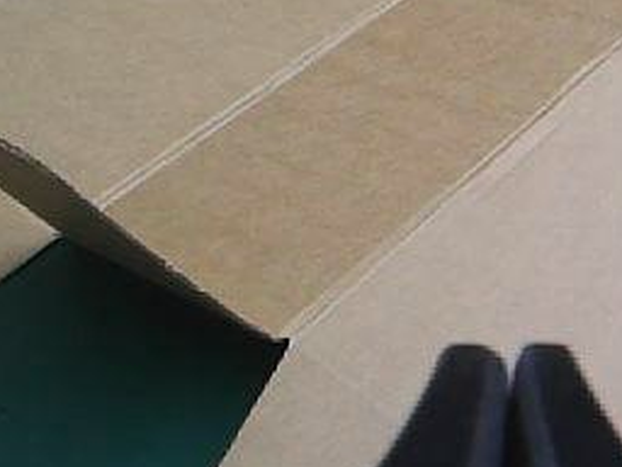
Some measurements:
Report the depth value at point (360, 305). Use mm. approximately 342 millimetres
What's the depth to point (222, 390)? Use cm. approximately 33.0 centimetres
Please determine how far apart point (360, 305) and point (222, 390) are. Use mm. approximately 44 millimetres
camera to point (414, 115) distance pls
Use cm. approximately 39.4 centimetres
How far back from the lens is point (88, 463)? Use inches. approximately 12.6 inches
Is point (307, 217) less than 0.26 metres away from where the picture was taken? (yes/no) no
